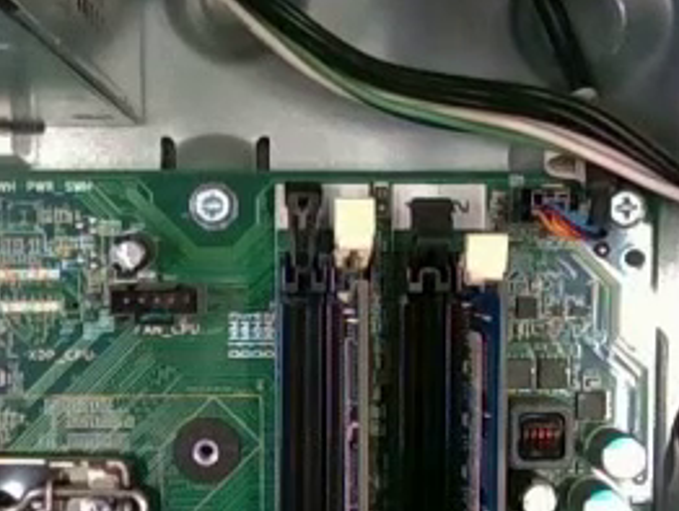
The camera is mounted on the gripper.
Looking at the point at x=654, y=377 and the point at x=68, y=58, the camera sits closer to the point at x=68, y=58.
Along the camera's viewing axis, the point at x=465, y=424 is 6.7 inches out.
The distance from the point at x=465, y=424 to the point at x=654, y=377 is 1.6 inches.
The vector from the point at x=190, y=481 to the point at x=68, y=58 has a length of 3.4 inches.
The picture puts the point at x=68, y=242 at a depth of 7.1 inches.
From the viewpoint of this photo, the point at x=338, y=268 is 6.7 inches away.
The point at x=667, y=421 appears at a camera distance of 7.7 inches.
